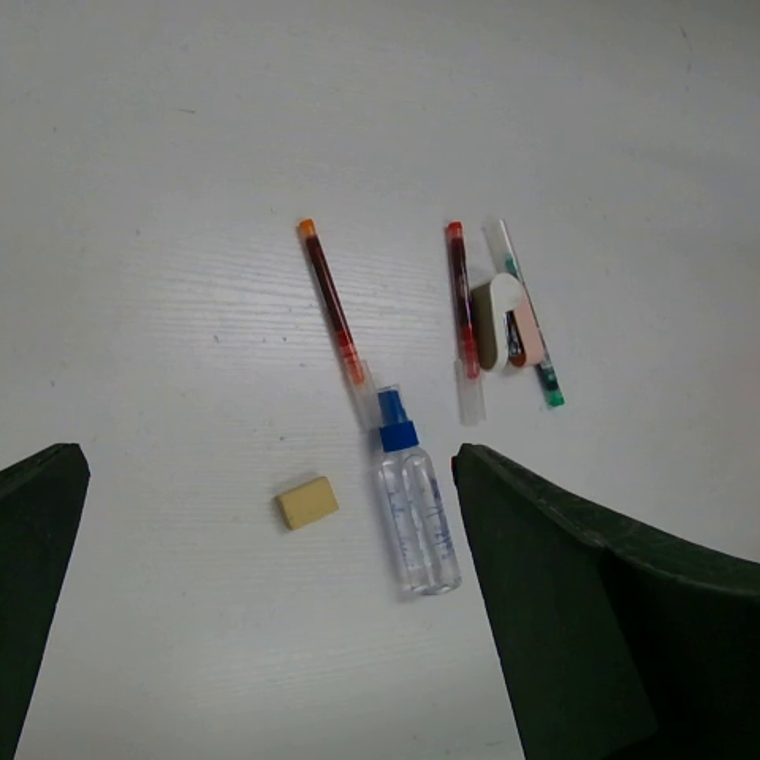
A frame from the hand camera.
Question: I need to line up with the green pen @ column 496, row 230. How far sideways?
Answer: Right by 6.1 in

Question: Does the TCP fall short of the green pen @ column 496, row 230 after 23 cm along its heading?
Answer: Yes

